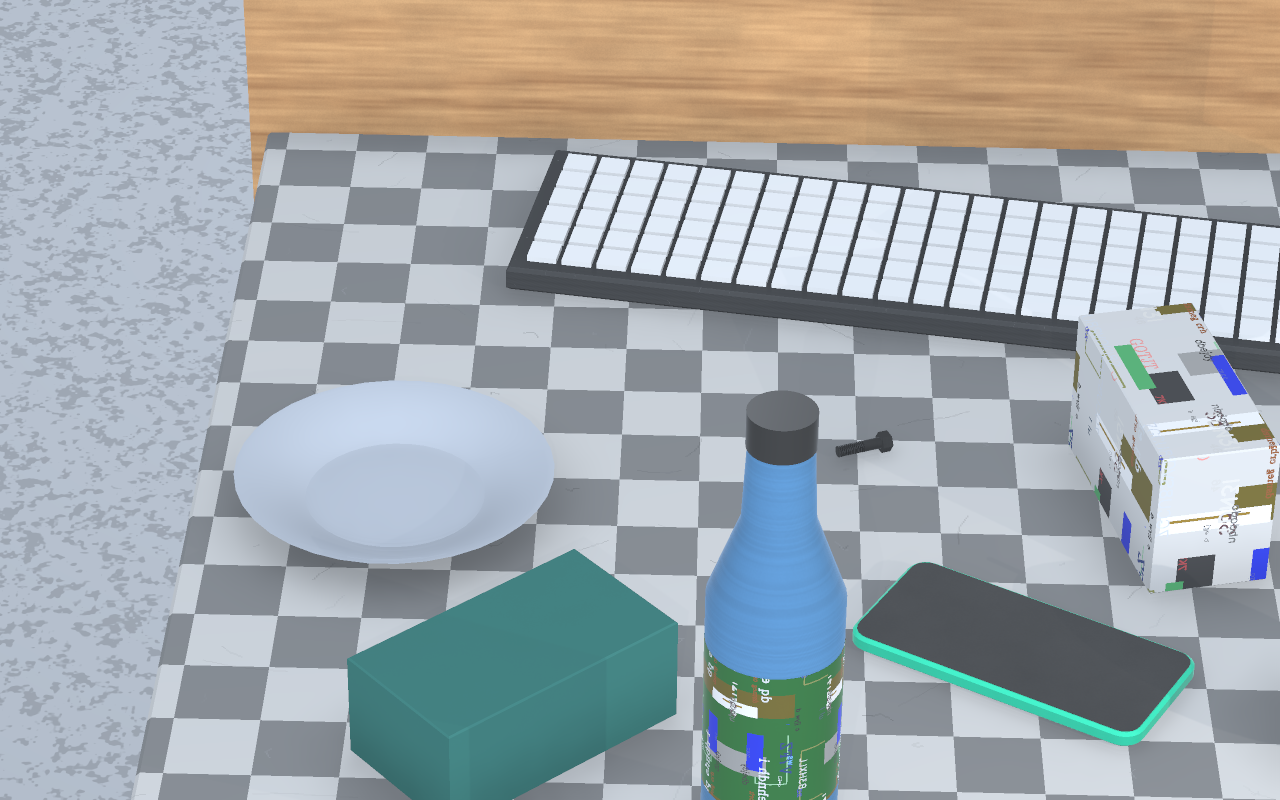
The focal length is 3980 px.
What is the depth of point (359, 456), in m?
1.998
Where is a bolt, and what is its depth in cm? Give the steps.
Position in the image: (867, 445)
Endpoints: (835, 451), (892, 440)
Size in pixels = sqrt((892 - 835)**2 + (451 - 440)**2) = 58 px
Actual size ~ 3.0 cm
Distance from the camera = focal length * actual size / size in pixels = 3980 * 3.0 / 58 = 205.9 cm
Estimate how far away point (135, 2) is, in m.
3.889
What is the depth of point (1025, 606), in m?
1.892
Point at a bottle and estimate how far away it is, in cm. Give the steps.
Position in the image: (775, 624)
Endpoints: (705, 593), (846, 597)
Size in pixels = sqrt((846 - 705)**2 + (597 - 593)**2) = 141 px
Actual size ~ 5.9 cm
Distance from the camera = focal length * actual size / size in pixels = 3980 * 5.9 / 141 = 166.5 cm
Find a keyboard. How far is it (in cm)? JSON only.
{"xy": [889, 255], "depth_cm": 213.7}
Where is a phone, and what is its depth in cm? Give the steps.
Position in the image: (1024, 653)
Endpoints: (878, 601), (1169, 705)
Size in pixels = sqrt((1169 - 878)**2 + (705 - 601)**2) = 309 px
Actual size ~ 15.1 cm
Distance from the camera = focal length * actual size / size in pixels = 3980 * 15.1 / 309 = 194.5 cm
